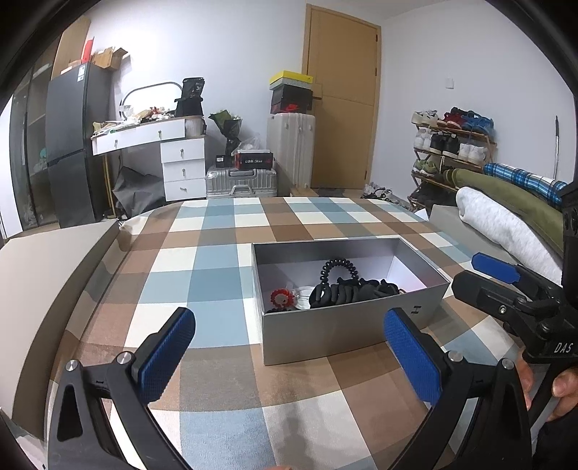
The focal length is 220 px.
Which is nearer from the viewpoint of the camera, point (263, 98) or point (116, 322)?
point (116, 322)

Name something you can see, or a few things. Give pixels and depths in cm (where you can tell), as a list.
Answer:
- gray box (325, 336): 16.0 cm
- coil hair tie (337, 269)

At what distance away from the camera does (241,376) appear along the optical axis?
0.16 meters

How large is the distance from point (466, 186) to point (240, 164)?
1275mm

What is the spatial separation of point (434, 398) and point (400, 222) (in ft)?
1.64

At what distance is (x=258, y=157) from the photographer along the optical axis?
136.0 cm

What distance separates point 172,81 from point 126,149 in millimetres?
754

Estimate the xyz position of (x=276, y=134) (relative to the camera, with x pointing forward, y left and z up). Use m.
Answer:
(1.545, 0.093, 0.862)

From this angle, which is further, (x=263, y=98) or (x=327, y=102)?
(x=327, y=102)

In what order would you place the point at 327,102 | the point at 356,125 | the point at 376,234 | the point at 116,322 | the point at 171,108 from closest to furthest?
the point at 116,322 → the point at 376,234 → the point at 171,108 → the point at 327,102 → the point at 356,125

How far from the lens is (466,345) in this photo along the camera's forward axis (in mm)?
175

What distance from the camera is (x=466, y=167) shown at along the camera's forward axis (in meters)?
1.05

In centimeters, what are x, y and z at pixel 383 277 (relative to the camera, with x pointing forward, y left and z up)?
(28.0, -12.7, -4.0)

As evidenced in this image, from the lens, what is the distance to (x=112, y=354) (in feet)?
0.47

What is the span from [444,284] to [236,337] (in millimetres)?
206

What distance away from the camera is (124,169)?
4.926 ft

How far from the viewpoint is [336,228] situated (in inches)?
16.75

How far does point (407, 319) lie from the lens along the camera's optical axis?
0.297 ft
